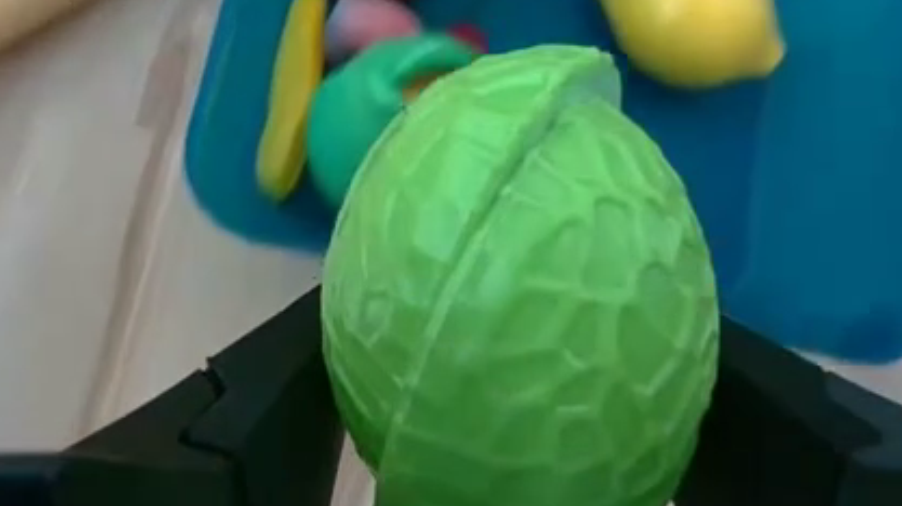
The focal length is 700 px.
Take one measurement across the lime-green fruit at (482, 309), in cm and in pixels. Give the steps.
Physical span ≈ 4.1 cm
Endpoints: (321, 309), (717, 309)
Apparent span = 717 - 321 = 396 px
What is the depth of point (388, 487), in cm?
7.0
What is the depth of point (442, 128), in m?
0.071
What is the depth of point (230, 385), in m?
0.071
